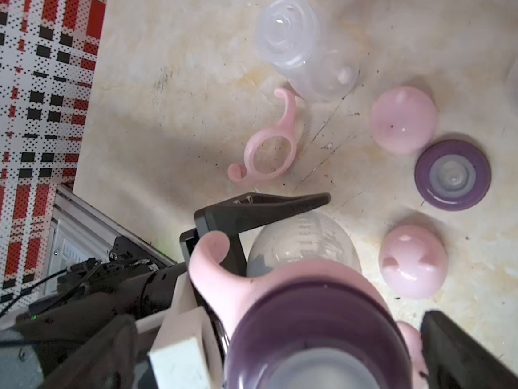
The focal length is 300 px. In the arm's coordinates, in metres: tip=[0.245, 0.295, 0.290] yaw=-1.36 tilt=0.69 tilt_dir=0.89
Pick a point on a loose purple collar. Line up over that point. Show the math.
Loose purple collar: at (452, 174)
Where the gripper would land: (278, 339)
Gap right in the picture: about 0.061 m
Gap up in the picture: about 0.057 m
Picture right, in the arm's axes = (cos(yaw), sin(yaw)) = (cos(-1.36), sin(-1.36)) = (0.209, -0.978)
Picture up, in the arm's axes = (-sin(yaw), cos(yaw)) = (0.978, 0.209)
Move = gap right * picture right + gap up * picture up = 0.061 * (0.209, -0.978) + 0.057 * (0.978, 0.209) = (0.068, -0.048) m
Goal = tip + move = (0.245, 0.295) + (0.068, -0.048) = (0.313, 0.247) m
Distance to move = sqrt(0.068^2 + (-0.048)^2) = 0.083 m
Lined up before moving (within 0.02 m)? 0.083 >= 0.02, so no
